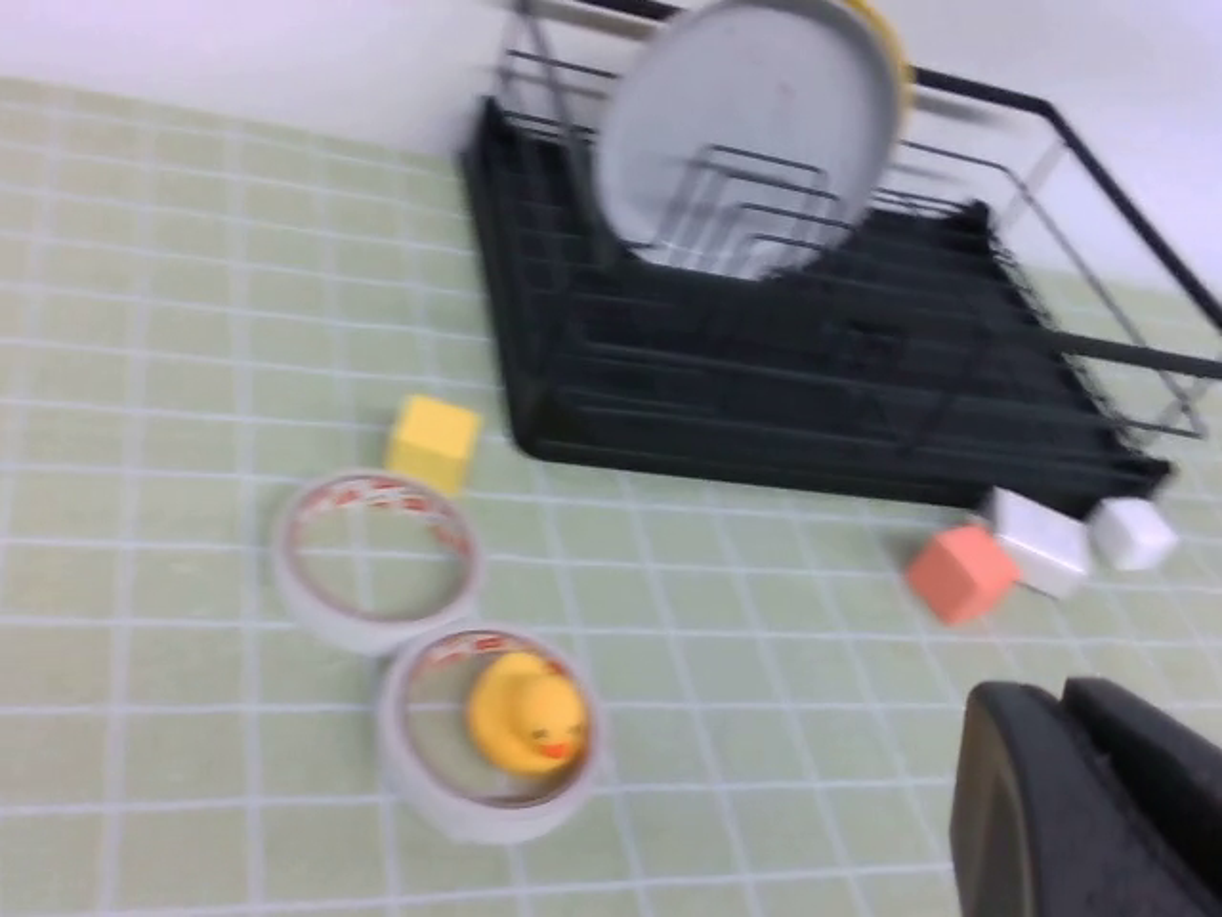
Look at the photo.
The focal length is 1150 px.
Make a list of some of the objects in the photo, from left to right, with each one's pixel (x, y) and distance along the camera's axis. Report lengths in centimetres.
1. yellow block: [432, 440]; 53.8 cm
2. yellow rubber duck: [526, 715]; 45.3 cm
3. white plate: [749, 138]; 71.3 cm
4. black dish rack: [915, 358]; 79.0 cm
5. orange block: [963, 572]; 60.4 cm
6. white block: [1051, 551]; 65.0 cm
7. white block: [1129, 533]; 69.5 cm

